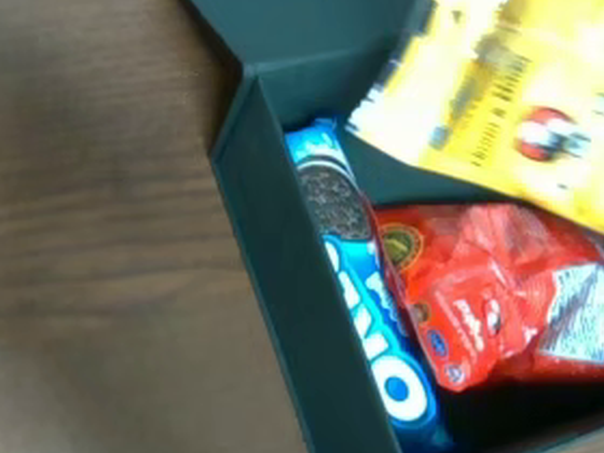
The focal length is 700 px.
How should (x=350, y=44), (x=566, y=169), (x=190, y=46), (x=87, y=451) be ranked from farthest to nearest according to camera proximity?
(x=190, y=46)
(x=350, y=44)
(x=87, y=451)
(x=566, y=169)

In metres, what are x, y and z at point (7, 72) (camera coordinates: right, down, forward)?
(-0.152, -0.080, 0.348)

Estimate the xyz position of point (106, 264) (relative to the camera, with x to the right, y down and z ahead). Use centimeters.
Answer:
(-9.5, 1.8, 33.0)

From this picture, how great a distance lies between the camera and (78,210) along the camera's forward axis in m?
0.335

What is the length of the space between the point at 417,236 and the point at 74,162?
0.172 m

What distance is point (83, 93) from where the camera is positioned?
0.357 m

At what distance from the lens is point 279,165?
0.299 m

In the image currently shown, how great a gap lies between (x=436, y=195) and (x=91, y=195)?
0.615ft

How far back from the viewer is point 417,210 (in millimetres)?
368

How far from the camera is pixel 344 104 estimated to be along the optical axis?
0.356 metres

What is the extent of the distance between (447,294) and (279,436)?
0.102 meters

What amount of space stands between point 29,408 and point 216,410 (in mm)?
87

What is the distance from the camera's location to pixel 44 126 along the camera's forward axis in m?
0.344

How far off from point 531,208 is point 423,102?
0.138 metres

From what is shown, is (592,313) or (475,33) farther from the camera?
(592,313)

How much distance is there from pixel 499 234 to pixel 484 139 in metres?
0.112

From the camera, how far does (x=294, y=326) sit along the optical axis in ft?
1.057

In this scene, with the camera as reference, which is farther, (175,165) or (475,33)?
(175,165)

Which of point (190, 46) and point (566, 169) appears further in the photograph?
point (190, 46)

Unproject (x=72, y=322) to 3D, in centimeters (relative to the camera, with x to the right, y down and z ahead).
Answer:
(-10.8, 4.5, 31.5)

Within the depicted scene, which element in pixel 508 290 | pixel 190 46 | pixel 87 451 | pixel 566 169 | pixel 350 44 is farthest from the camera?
pixel 190 46

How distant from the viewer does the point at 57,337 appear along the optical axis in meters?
0.310

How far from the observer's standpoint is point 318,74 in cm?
32.1
